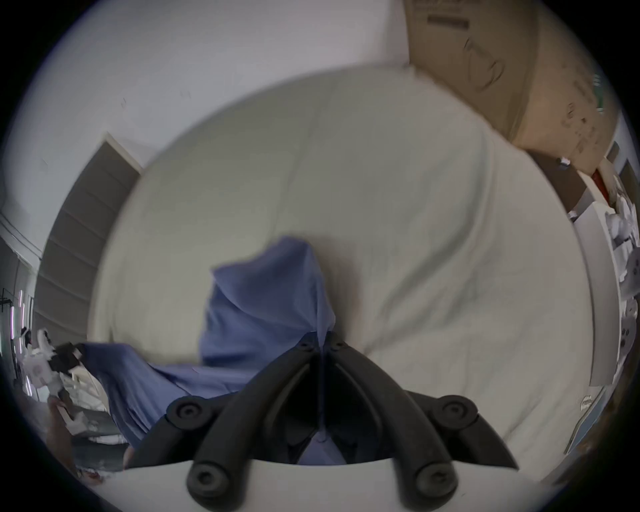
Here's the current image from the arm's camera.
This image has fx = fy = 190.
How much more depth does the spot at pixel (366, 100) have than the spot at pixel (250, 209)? 2.2 inches.
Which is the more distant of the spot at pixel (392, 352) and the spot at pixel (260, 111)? The spot at pixel (260, 111).
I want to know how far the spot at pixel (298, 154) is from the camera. 10.2 inches.
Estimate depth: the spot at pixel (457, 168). 7.2 inches.
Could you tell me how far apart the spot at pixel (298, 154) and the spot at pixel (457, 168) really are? 8.9 inches.
